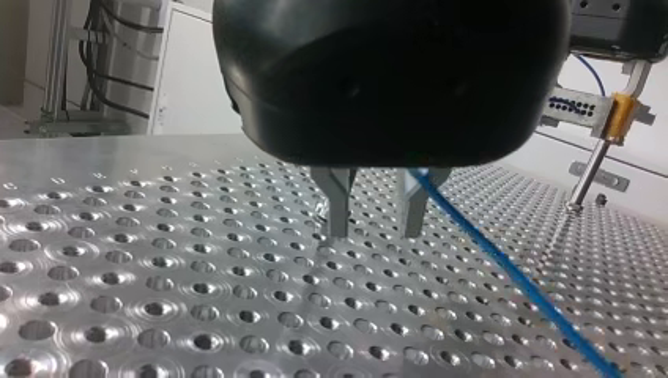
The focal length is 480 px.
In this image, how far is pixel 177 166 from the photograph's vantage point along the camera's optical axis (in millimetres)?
267

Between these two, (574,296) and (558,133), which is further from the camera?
(558,133)

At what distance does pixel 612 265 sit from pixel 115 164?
33.1cm

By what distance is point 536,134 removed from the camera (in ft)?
3.493

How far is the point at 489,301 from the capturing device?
0.224m

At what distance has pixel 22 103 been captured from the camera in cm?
229.3

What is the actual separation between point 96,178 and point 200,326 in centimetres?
11.3

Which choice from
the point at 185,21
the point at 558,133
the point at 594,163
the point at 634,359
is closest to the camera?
the point at 634,359

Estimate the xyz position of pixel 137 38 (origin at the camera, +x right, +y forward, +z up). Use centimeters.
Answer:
(-76.7, 182.9, 63.0)

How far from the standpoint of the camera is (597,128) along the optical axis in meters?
0.297

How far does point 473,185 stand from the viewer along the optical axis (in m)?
0.461

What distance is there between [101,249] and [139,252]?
1.2 cm

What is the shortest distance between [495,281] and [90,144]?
227mm

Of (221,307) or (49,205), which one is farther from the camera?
(49,205)

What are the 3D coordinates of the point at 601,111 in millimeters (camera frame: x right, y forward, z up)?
(161, 296, 57)

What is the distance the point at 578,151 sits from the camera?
1031 mm

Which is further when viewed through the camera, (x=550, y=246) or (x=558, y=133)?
(x=558, y=133)

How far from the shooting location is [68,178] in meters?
0.211

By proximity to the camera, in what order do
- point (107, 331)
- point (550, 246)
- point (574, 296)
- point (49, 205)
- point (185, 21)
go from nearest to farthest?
point (107, 331)
point (49, 205)
point (574, 296)
point (550, 246)
point (185, 21)

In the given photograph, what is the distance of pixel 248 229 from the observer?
0.219m

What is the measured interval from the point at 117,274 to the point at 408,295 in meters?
0.116

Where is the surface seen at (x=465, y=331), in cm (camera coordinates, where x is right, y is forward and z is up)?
(5.0, 19.1, -5.1)

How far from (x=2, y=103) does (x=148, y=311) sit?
2.622 metres
